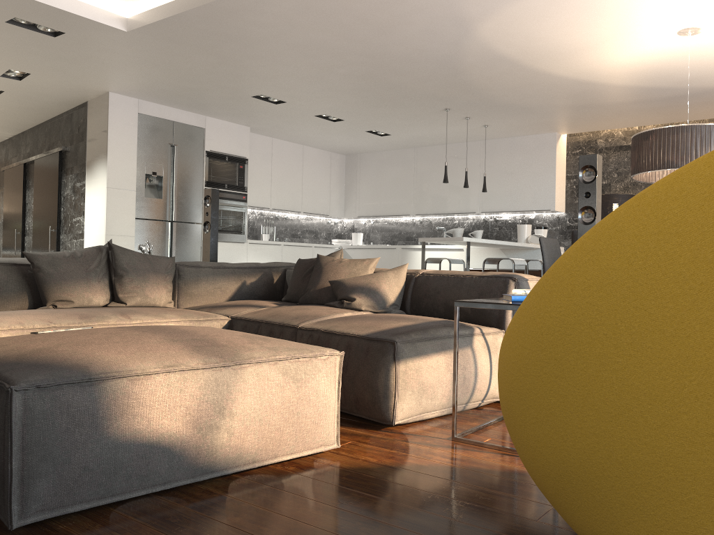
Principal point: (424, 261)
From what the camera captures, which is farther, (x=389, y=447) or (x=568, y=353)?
(x=389, y=447)

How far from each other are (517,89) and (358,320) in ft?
13.0

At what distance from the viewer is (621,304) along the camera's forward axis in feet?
3.03

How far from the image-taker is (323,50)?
204 inches

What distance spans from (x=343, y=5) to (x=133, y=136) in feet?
12.2

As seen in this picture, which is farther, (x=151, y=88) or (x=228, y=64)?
(x=151, y=88)

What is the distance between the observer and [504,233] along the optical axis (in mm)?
8814

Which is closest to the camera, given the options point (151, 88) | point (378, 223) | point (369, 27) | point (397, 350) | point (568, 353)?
point (568, 353)

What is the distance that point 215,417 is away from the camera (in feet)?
6.10

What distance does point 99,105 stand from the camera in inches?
266

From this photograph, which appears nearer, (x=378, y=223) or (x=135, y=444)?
(x=135, y=444)

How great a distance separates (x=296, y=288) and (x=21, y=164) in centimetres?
679

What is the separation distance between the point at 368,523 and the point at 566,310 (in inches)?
38.6

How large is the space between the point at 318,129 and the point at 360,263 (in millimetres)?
4833

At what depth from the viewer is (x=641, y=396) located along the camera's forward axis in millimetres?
939

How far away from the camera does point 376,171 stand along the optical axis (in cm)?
975

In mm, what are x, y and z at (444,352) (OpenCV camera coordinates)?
(91, 413, 2790)

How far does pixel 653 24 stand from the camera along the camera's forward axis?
4.46m

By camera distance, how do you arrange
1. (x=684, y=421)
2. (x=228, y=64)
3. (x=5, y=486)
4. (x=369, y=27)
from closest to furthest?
(x=684, y=421) → (x=5, y=486) → (x=369, y=27) → (x=228, y=64)

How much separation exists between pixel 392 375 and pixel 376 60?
360 centimetres

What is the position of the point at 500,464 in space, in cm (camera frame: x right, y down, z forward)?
(27, 72, 218)

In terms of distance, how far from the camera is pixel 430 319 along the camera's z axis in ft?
9.87

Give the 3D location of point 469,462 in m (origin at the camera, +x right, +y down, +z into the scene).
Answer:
(0.16, 0.72, 2.19)
